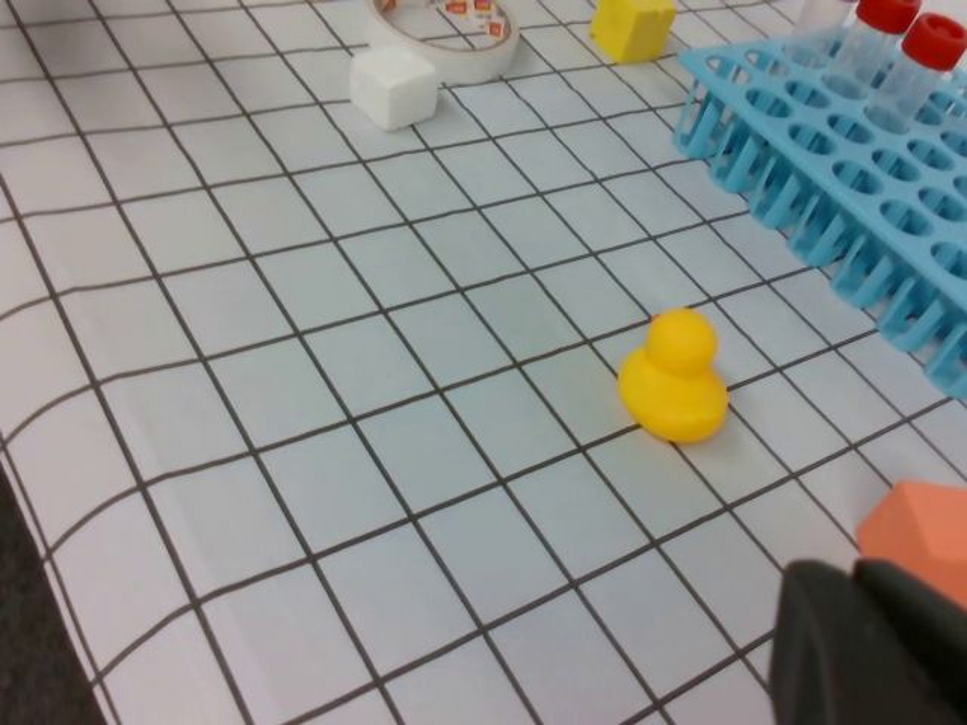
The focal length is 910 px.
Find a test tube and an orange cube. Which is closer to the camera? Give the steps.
Test tube: at (934, 44), depth ≈ 45.2 cm
Orange cube: at (914, 529), depth ≈ 33.9 cm
Depths: 33.9 < 45.2
Answer: orange cube
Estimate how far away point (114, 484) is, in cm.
31.9
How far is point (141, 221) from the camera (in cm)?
40.4
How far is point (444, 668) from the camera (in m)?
0.30
